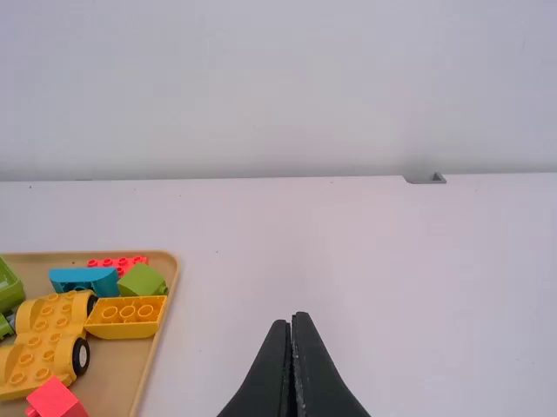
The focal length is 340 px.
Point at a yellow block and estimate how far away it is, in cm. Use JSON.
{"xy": [127, 317], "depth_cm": 29.5}
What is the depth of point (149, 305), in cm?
30.9
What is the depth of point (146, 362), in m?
0.28
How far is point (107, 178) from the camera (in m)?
0.59
